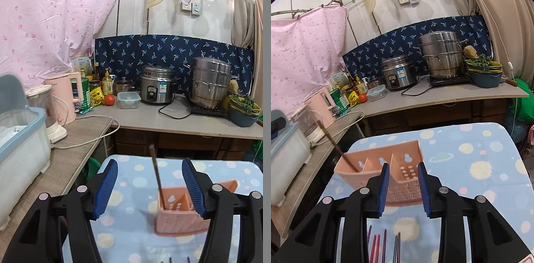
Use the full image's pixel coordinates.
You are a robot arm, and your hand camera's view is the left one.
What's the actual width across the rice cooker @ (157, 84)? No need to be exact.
Somewhere near 23 cm.

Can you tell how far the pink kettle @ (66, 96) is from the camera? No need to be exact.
About 58 cm from the camera.

